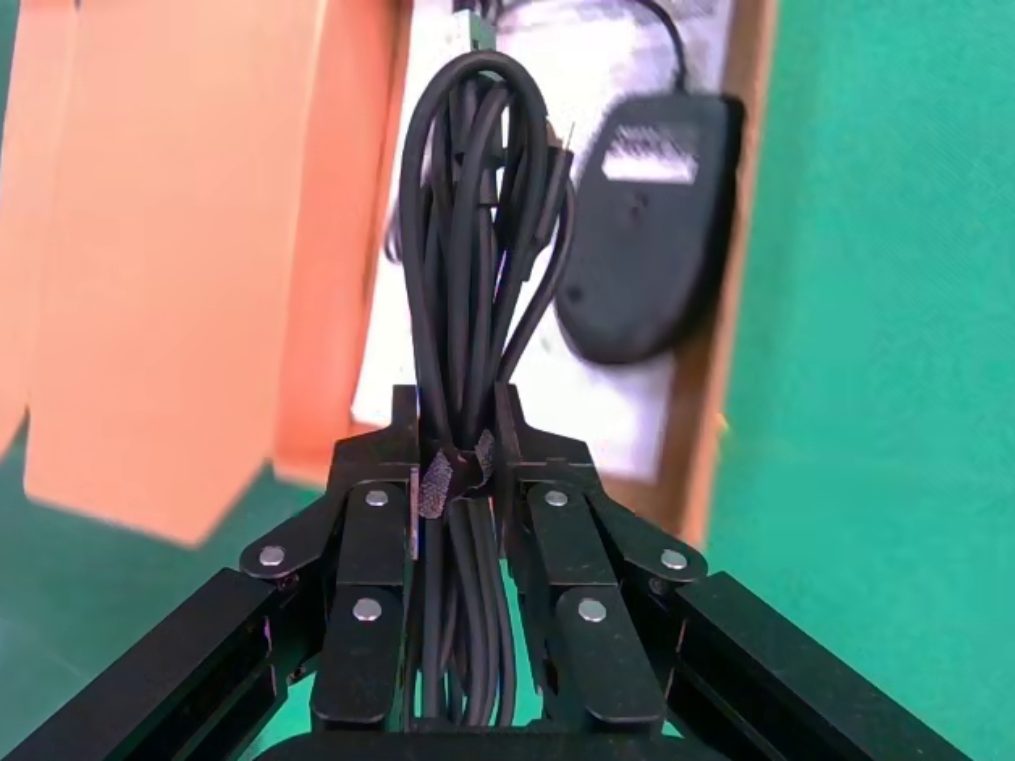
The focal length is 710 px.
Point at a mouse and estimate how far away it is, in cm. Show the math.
Position in the image: (642, 227)
Edge pixels: (624, 364), (683, 46)
Apparent span = sqrt((683 - 624)^2 + (364 - 46)^2) = 323 px
True span ≈ 12.3 cm
Depth = focal length * true span / apparent span = 710 * 12.3 / 323 = 27.0 cm
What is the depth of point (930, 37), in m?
0.225
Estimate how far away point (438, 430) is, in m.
0.158
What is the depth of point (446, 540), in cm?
15.8
